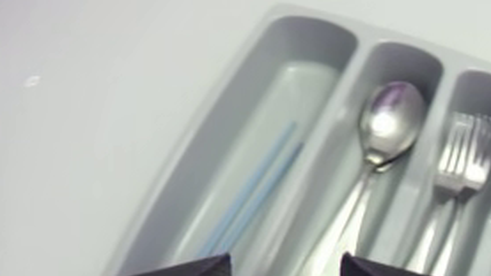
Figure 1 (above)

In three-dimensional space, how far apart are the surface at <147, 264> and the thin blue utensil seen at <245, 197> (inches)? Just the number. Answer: 3.5
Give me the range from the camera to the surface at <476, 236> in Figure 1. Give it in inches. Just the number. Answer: 8.9
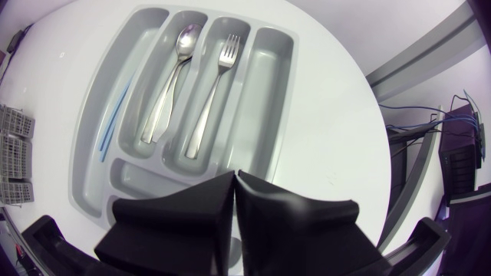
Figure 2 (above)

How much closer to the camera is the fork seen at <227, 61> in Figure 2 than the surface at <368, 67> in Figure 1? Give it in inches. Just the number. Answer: 1.6
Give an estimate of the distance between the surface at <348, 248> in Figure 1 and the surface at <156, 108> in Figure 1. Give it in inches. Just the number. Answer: 8.4
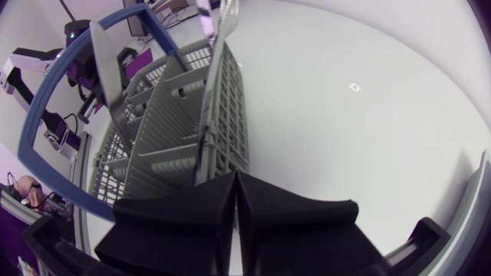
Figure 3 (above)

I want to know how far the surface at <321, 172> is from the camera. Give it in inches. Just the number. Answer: 7.2
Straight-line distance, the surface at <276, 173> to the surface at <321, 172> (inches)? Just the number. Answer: 2.2
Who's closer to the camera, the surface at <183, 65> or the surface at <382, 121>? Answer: surface at <382, 121>
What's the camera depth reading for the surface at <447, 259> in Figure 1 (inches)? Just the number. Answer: 9.3
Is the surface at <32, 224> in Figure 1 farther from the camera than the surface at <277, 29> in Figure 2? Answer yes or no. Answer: yes
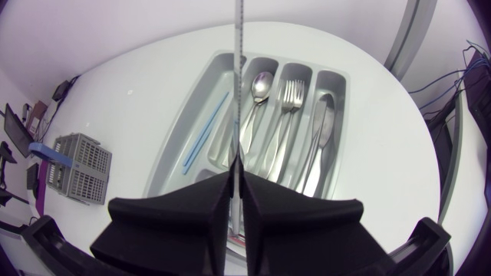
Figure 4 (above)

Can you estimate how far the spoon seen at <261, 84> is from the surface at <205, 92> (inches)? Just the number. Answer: 4.6
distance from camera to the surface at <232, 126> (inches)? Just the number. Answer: 12.4
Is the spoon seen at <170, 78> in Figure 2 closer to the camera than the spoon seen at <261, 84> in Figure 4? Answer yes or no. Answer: yes
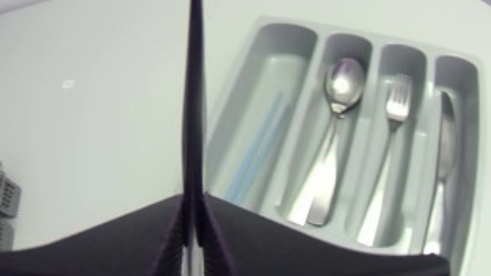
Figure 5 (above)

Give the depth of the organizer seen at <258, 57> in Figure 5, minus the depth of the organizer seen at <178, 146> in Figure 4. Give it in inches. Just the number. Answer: 4.5
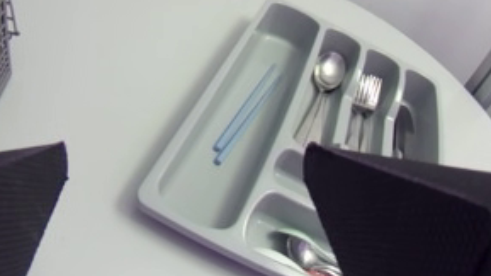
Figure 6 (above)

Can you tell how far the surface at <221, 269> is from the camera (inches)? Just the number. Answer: 12.6
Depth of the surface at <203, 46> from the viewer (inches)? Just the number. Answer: 19.5
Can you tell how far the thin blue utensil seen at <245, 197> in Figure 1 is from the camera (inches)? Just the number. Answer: 11.8
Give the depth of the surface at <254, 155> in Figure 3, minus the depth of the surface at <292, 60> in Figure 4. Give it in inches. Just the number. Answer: -3.0
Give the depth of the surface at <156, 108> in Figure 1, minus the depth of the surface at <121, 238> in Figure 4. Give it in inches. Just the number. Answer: 13.4
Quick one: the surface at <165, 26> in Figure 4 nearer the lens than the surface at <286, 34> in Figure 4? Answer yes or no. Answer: no
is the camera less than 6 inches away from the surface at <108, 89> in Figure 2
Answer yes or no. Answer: no
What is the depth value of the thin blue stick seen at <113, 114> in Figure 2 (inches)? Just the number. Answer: 8.9
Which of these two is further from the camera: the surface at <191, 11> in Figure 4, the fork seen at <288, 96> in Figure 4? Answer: surface at <191, 11> in Figure 4
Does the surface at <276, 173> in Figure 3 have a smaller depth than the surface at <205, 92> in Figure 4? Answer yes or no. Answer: yes
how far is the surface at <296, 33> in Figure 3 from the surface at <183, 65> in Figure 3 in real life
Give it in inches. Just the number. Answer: 11.6
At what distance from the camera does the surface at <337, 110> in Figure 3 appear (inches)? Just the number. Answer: 8.7
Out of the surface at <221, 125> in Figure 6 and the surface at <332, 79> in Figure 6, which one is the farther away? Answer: surface at <332, 79> in Figure 6
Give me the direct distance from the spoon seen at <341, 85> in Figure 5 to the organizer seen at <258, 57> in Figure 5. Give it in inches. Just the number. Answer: 4.2
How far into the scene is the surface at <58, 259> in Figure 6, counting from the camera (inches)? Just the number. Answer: 10.8
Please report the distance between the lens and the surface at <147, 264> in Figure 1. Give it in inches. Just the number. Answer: 10.6
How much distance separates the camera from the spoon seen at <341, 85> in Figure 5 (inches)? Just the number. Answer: 15.7
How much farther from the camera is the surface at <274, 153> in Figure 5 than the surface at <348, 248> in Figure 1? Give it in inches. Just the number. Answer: 5.3
